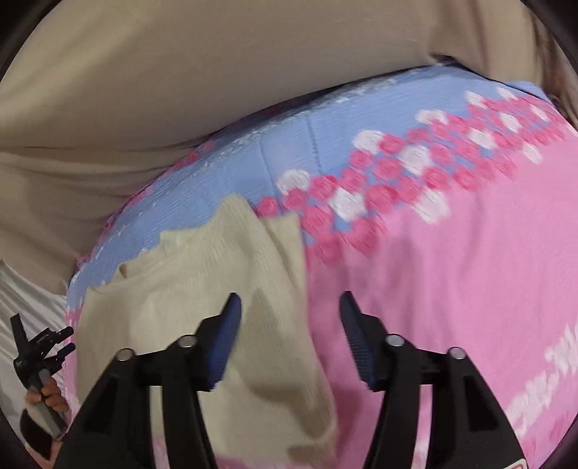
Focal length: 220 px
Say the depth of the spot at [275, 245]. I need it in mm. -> I'd estimate 197 mm.
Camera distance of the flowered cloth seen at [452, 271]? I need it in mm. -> Maybe 143 mm.
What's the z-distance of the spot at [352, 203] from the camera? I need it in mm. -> Roughly 209 mm.
